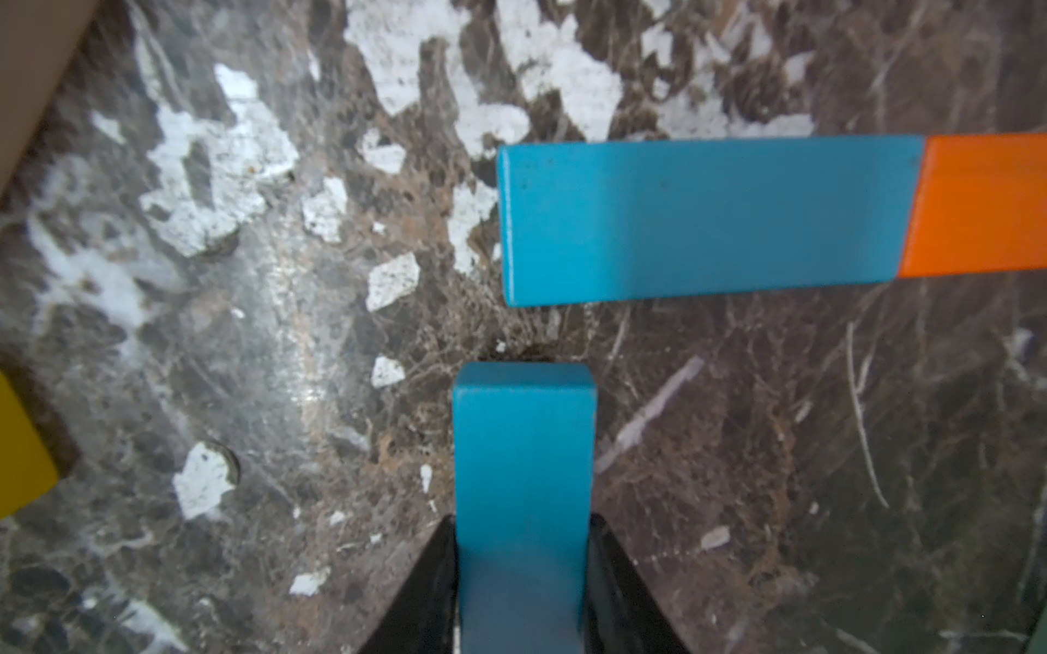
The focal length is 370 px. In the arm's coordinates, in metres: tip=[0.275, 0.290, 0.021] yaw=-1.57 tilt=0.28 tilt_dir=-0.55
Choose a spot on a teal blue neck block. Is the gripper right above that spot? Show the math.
Teal blue neck block: at (709, 218)
Where the gripper would land: (522, 536)
Gap right in the image ≈ 0.036 m
Gap up in the image ≈ 0.075 m
Image right, in the arm's axes = (cos(yaw), sin(yaw)) = (cos(-1.57), sin(-1.57)) = (0.001, -1.000)
Image up, in the arm's axes = (-sin(yaw), cos(yaw)) = (1.000, 0.001)
Move = gap right × image right + gap up × image up = 0.036 × (0.001, -1.000) + 0.075 × (1.000, 0.001) = (0.075, -0.036) m
Goal = tip + move = (0.275, 0.290) + (0.075, -0.036) = (0.350, 0.254) m
Distance to move = √(0.075² + (-0.036)²) = 0.083 m
Lined up (within 0.02 m)? 0.083 ≥ 0.02, so no
